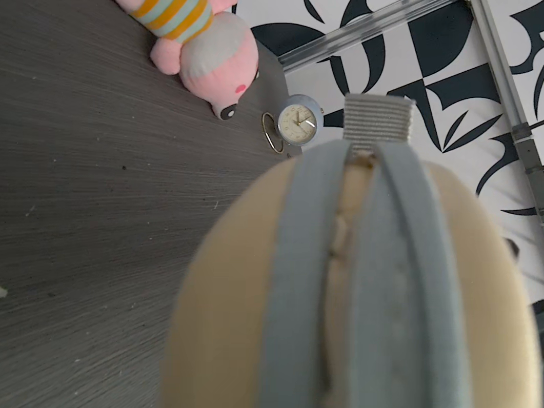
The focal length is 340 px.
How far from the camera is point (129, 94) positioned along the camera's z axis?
0.384 meters

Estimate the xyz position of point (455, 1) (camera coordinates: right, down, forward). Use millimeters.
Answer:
(398, -412, 663)

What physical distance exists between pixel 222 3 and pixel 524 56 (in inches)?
23.36

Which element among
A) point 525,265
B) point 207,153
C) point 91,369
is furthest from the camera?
point 525,265

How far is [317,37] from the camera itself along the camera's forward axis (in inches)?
31.01

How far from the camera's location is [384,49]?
742 mm

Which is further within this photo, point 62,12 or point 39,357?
point 62,12

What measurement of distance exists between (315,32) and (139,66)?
496mm

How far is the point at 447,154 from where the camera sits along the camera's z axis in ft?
2.218

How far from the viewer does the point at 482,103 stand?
2.096 ft

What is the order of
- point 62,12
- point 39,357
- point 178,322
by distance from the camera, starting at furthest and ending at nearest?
point 62,12 → point 39,357 → point 178,322

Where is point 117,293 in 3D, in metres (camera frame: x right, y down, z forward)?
(-0.123, 0.068, 0.320)

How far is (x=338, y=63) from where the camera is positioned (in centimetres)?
79.6

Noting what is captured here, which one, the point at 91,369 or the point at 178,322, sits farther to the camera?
the point at 91,369

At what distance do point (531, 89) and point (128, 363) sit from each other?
2.499ft

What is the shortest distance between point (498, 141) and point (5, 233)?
2.427ft

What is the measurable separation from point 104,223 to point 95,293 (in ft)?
0.177

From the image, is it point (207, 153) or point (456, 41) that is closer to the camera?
point (207, 153)

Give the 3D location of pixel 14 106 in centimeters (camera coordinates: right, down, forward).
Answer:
(-18.2, -6.8, 28.8)

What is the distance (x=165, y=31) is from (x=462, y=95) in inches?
22.88

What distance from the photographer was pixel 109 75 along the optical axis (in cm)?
36.7

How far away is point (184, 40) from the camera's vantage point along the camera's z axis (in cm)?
41.3

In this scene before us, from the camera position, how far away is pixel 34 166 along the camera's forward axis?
0.290m
